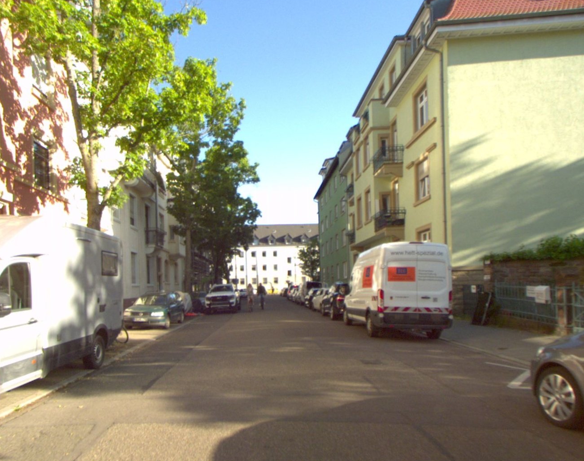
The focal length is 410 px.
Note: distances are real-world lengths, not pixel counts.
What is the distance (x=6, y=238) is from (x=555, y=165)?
1911cm

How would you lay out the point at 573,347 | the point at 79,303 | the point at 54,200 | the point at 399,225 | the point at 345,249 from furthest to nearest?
the point at 345,249 → the point at 399,225 → the point at 54,200 → the point at 79,303 → the point at 573,347

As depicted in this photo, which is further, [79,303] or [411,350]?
[411,350]

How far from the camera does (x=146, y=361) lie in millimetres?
9008

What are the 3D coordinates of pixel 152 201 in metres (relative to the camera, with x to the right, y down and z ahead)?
(-9.66, -1.96, 27.34)

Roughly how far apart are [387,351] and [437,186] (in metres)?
10.9

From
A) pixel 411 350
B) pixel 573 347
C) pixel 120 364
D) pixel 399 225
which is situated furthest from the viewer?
pixel 399 225

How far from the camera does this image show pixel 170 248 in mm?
31608

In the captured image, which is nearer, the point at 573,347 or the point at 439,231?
the point at 573,347

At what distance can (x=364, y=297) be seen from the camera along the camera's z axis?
42.4 feet

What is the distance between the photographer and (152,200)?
89.1 feet

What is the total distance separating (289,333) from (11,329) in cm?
935

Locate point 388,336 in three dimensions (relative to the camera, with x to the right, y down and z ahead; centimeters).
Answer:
(295, 337, 1313)

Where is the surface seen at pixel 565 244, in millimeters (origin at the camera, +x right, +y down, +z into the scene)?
(8433, 588, 14391)

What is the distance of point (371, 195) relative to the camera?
25.6 m

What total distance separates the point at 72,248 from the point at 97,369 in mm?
2644

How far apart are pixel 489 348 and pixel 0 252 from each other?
10711mm

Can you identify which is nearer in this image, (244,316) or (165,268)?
(244,316)

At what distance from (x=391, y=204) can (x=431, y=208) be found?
5.36m

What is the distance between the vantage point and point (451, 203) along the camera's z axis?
17685mm

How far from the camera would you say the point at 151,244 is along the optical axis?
87.9ft

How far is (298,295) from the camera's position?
118 feet

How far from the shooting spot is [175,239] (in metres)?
31.9
